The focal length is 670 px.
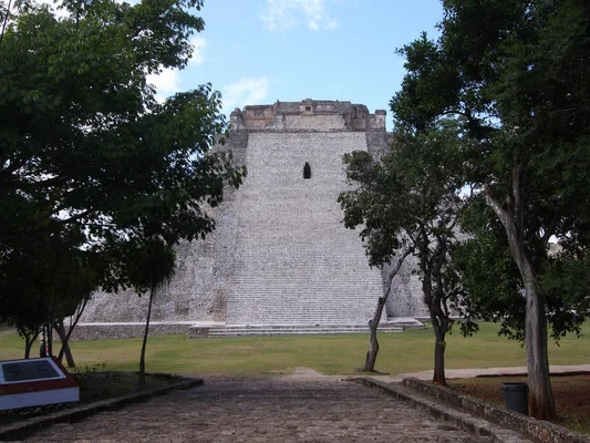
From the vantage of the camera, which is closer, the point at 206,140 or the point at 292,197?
the point at 206,140

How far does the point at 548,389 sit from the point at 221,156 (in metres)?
5.25

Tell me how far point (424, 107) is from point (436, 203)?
8.34ft

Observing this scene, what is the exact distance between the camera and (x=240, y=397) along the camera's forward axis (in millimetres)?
8806

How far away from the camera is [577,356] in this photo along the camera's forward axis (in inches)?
644

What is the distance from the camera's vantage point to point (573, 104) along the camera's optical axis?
261 inches

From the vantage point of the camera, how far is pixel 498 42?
7.75 meters

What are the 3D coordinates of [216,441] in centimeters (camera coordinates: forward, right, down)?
(497, -58, 163)

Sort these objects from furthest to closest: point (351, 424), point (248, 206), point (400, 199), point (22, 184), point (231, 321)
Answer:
point (248, 206)
point (231, 321)
point (400, 199)
point (22, 184)
point (351, 424)

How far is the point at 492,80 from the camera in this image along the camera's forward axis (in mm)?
7821

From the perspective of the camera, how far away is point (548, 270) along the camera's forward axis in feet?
23.0

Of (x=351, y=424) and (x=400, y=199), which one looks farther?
(x=400, y=199)

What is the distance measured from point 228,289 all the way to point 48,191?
17080 mm

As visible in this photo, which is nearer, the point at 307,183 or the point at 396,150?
the point at 396,150

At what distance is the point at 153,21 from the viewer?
963cm

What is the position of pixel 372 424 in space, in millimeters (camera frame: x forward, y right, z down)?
(5882, 683, 1790)

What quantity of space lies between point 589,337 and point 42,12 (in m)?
18.5

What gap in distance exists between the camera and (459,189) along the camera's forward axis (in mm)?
10464

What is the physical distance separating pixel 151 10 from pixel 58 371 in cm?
503

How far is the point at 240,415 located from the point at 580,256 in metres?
4.76

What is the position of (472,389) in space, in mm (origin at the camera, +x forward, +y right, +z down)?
(10600, 2822, 2672)

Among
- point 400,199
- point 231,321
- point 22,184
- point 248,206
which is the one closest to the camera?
point 22,184

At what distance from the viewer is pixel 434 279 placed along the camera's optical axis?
11608mm
